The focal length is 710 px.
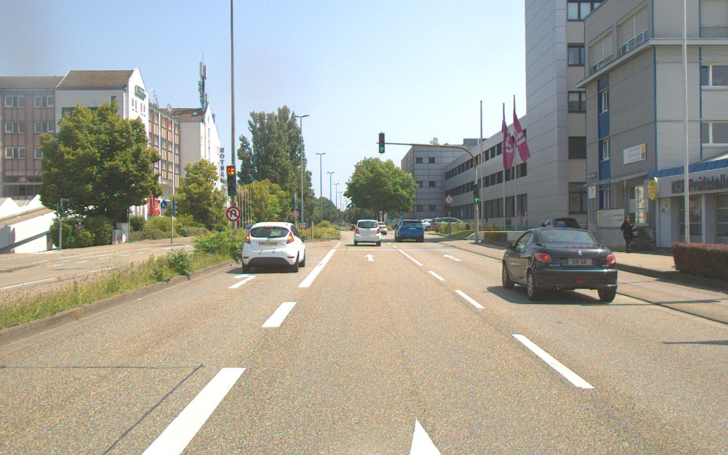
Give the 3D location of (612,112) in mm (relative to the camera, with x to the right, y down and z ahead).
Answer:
(14670, -6478, 41230)

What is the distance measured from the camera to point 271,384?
6719 millimetres

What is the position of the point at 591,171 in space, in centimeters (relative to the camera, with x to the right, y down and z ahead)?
(1468, -343, 4515)

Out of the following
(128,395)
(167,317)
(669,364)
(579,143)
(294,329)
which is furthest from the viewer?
(579,143)

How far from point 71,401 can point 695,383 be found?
5.65 m

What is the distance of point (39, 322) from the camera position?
9770 millimetres

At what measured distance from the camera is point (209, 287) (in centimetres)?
1641

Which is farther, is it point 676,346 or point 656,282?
point 656,282

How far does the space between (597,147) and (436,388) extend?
1590 inches

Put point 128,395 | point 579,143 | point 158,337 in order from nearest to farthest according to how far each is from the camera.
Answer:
1. point 128,395
2. point 158,337
3. point 579,143

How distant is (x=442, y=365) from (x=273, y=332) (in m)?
3.05

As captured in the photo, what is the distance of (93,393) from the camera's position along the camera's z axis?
6.40m

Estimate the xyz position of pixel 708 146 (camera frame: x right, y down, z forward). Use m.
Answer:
(17.54, -3.97, 35.50)

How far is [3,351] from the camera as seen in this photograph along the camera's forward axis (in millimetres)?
8386

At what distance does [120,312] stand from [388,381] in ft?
22.1

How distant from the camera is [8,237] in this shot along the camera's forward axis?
5646 centimetres

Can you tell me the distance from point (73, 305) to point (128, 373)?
4.79m

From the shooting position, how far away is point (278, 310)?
1200cm

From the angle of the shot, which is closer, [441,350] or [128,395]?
[128,395]

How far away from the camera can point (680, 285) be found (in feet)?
51.7

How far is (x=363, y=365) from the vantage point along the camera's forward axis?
7.46 m

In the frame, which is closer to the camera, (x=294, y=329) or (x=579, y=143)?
(x=294, y=329)

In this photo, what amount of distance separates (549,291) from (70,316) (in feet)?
26.4
